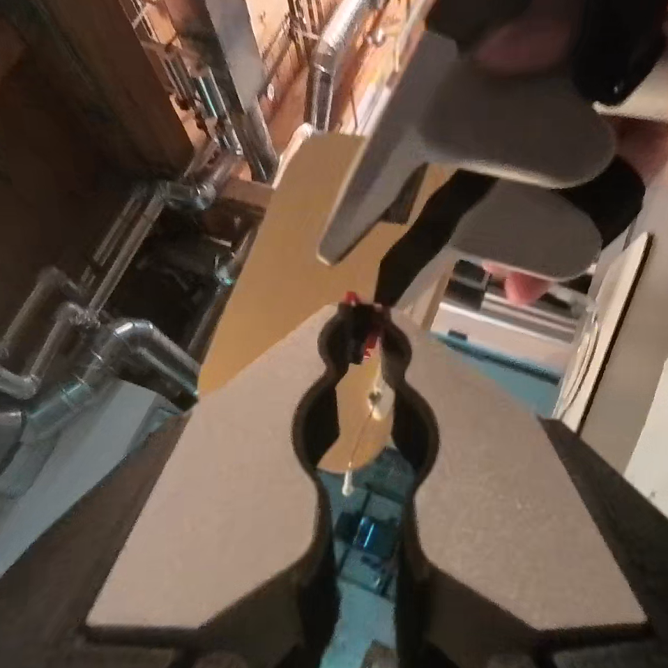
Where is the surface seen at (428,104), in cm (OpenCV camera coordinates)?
(2.5, -5.8, 14.6)

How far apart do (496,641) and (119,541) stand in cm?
4.9

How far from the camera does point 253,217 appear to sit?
3.60m

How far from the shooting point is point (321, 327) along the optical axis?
0.12m

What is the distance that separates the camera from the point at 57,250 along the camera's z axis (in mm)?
3513

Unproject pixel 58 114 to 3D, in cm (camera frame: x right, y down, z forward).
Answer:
(-149.0, -118.2, 328.0)

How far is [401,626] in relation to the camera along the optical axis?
9.25 inches

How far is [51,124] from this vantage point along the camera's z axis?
3270mm

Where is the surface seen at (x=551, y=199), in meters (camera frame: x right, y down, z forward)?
(0.073, -0.044, 0.185)

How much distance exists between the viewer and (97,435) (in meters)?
3.06

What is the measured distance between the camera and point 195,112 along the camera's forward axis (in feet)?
11.30

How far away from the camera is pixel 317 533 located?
74mm

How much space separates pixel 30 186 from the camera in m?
3.26
